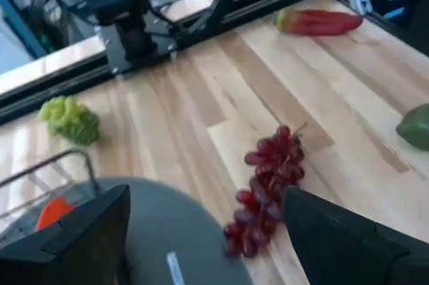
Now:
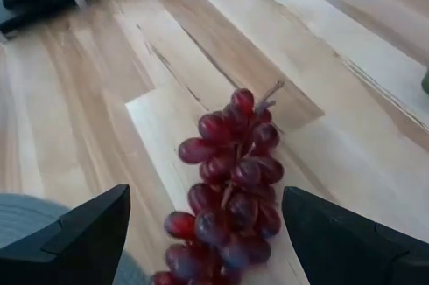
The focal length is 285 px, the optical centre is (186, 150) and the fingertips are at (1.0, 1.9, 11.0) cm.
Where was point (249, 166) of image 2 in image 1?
[284, 169]
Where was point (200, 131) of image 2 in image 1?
[258, 148]
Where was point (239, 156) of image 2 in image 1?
[279, 163]
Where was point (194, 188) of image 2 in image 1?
[253, 178]
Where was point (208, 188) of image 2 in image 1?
[261, 178]
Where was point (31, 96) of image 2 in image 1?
[144, 119]
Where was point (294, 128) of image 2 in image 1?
[314, 151]
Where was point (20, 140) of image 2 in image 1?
[139, 146]
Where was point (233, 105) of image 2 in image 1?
[277, 134]
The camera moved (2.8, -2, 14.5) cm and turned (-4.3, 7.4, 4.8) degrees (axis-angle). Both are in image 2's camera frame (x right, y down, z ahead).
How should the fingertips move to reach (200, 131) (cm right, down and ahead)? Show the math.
Same point in image 1: (258, 148)
Lens distortion: small
Without the rotation = (258, 148) rotated by (4.3, -7.4, -4.8) degrees = (219, 122)
Parallax in x = 219 - 200 = 19 px
Pixels from centre = 219 - 186 = 33 px
Depth = (focal length · move right - pixels from centre · move ahead) / parallax = (285 · 2.8 - 33 · 14.5) / 19 = (798 - 478.5) / 19 = 319.5 / 19 = 16.8 cm
Right of the camera = (x - centre x) · depth / focal length = (200 - 186) · 16.8 / 285 = 0.8 cm
Down from the camera = (y - centre y) · depth / focal length = (131 - 150) · 16.8 / 285 = -1.1 cm
Offset = (right, down, depth) - fingertips = (0.8, -1.1, 16.8) - (1.0, 1.9, 11.0) = (-0.2, -3.0, 5.8) cm
Between the fingers? no
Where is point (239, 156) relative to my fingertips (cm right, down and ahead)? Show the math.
Same point in image 1: (279, 163)
Lens distortion: small
Without the rotation = (279, 163) rotated by (4.3, -7.4, -4.8) degrees = (240, 135)
Parallax in y = 135 - 156 = -21 px
Pixels from centre = 135 - 150 = -15 px
Depth = (focal length · move down - pixels from centre · move ahead) / parallax = (285 · (-2) - (-15) · 14.5) / (-21) = (-570 - (-217.5)) / (-21) = -352.5 / (-21) = 16.8 cm
Right of the camera = (x - centre x) · depth / focal length = (239 - 186) · 16.8 / 285 = 3.1 cm
Down from the camera = (y - centre y) · depth / focal length = (156 - 150) · 16.8 / 285 = 0.4 cm
Offset = (right, down, depth) - fingertips = (3.1, 0.4, 16.8) - (1.0, 1.9, 11.0) = (2.1, -1.5, 5.8) cm
Between the fingers? no
